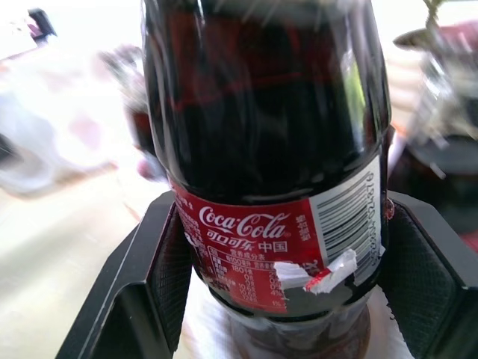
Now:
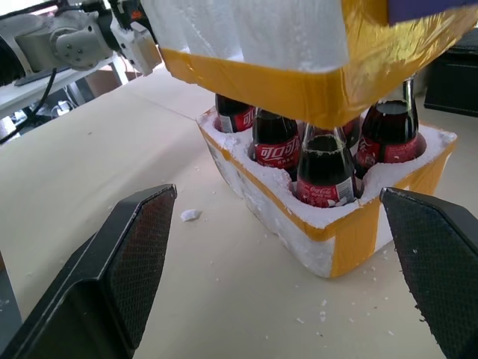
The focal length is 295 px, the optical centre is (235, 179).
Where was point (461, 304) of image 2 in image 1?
on the gripper
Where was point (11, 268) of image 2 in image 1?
out of view
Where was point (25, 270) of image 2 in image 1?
out of view
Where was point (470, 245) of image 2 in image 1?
on the gripper
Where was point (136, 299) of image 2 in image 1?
on the gripper
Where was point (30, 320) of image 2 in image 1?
on the gripper
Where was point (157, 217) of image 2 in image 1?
on the gripper
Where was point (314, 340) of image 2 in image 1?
out of view
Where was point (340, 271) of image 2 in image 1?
out of view
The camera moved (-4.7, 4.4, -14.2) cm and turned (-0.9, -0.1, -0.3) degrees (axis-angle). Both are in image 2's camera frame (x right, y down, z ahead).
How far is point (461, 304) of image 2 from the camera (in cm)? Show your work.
In image 1: it moves with the camera, so can't triangulate
Estimated depth ≈ 6.4 cm
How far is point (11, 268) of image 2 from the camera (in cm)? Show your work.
In image 1: out of view, so can't triangulate
Estimated depth ≈ 41.4 cm
